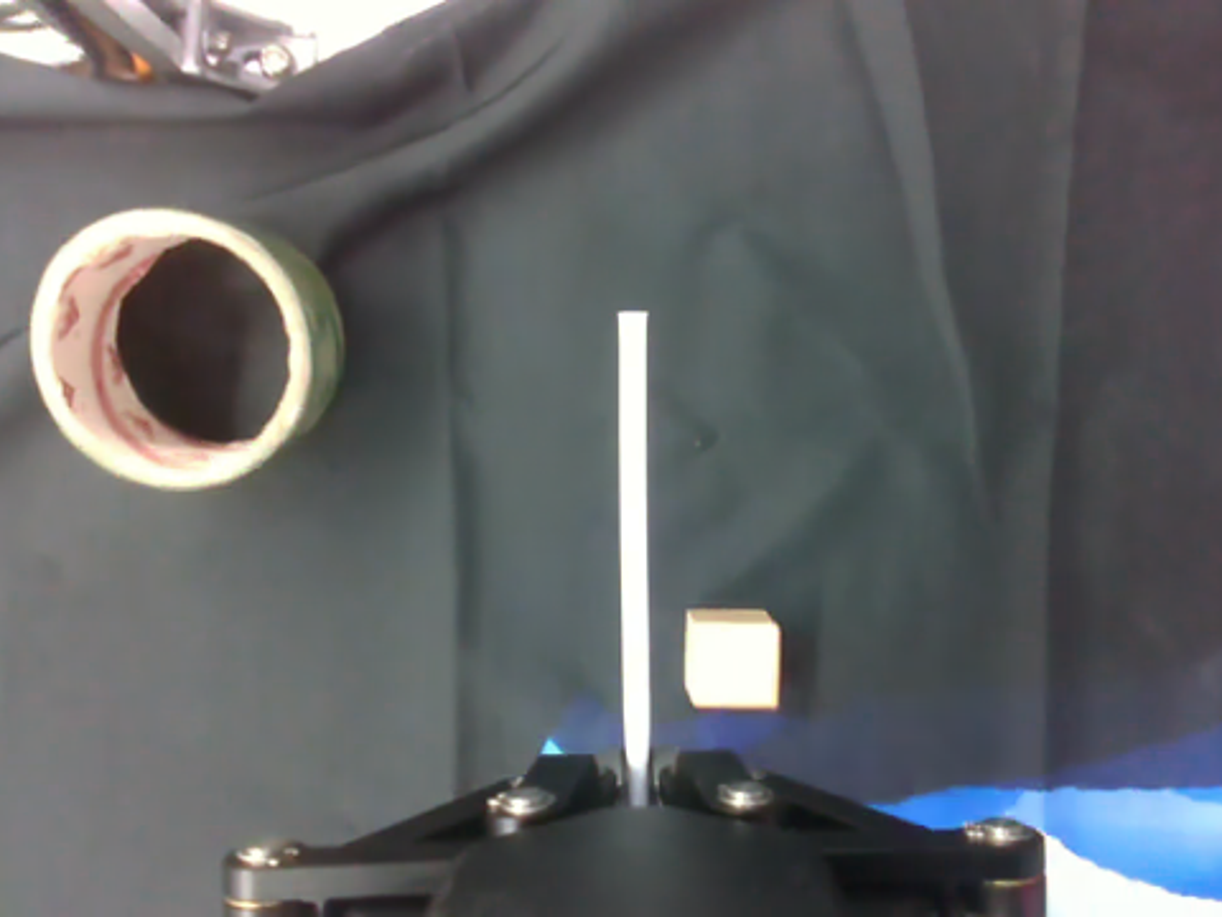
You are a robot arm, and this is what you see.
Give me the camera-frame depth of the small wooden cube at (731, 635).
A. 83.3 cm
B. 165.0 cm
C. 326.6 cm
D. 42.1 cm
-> D
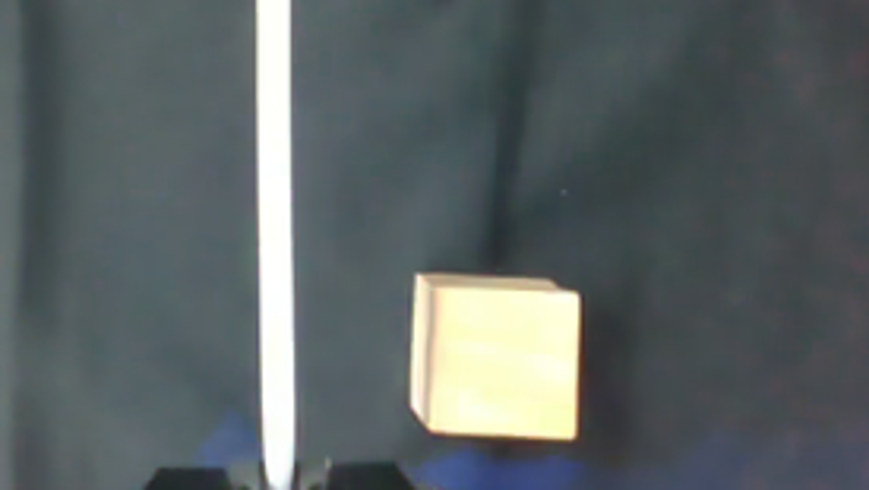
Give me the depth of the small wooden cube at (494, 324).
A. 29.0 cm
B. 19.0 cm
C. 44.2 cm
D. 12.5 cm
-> A
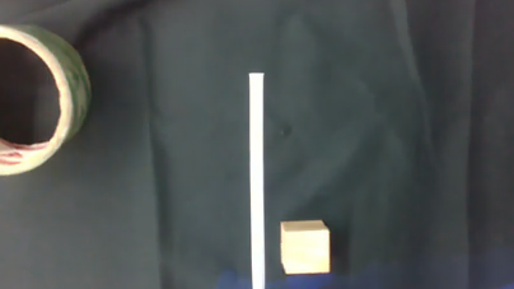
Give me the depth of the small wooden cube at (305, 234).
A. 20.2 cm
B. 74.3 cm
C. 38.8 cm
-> C
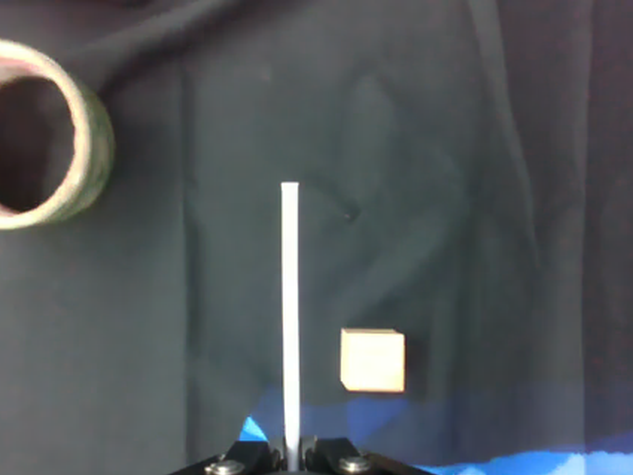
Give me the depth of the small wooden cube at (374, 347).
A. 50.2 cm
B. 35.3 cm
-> B
